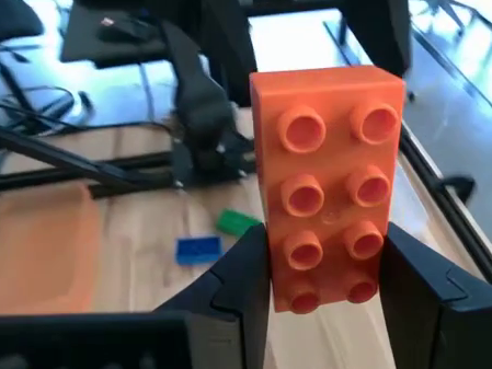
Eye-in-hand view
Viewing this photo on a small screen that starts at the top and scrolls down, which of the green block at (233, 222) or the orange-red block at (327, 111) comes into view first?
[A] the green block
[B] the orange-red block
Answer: B
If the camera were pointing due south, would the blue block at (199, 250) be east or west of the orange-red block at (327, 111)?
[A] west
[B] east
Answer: B
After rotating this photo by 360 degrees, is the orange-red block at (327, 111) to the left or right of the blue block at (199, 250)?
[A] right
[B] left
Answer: A
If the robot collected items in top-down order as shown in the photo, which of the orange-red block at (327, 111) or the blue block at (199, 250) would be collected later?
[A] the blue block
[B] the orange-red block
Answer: A
